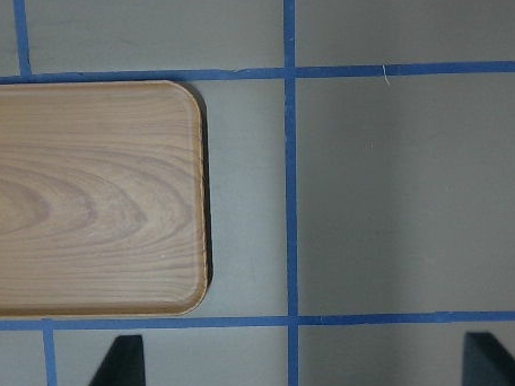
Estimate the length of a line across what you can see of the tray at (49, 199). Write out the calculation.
Physical span ≈ 22.5 cm
Opposite edges: (48, 84), (51, 315)
Span in pixels = √((51 − 48)² + (315 − 84)²) = 231 px
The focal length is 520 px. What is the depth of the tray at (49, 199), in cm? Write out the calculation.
Depth = focal length × physical span / span in pixels = 520 × 22.5 / 231 = 50.6 cm
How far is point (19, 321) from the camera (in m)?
0.517
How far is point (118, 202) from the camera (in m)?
0.498
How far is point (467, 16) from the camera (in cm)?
47.0
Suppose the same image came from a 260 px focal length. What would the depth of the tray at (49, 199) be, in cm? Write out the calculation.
Depth = focal length × physical span / span in pixels = 260 × 22.5 / 231 = 25.3 cm
